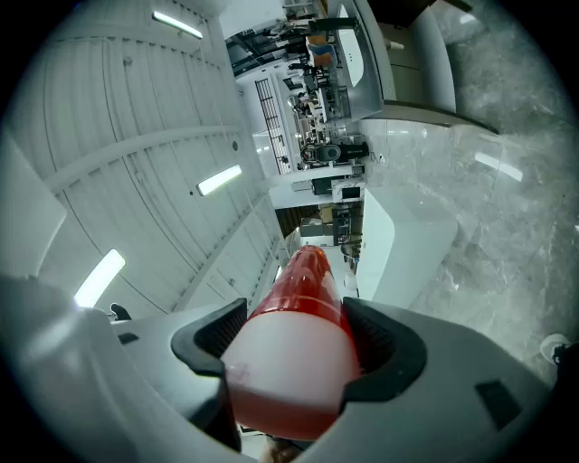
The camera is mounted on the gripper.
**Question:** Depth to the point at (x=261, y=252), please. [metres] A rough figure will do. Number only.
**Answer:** 3.8

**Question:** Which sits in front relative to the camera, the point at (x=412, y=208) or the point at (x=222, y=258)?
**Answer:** point at (x=412, y=208)

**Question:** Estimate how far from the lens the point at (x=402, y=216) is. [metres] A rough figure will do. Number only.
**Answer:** 0.8

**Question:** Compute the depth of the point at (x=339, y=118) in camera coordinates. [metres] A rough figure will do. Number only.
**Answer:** 2.4

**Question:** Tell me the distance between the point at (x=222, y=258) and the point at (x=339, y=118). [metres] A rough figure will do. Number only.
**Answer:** 3.7

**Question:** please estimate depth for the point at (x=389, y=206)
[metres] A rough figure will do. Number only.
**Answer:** 0.9

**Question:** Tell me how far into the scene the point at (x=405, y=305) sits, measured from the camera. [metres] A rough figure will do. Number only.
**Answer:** 1.2

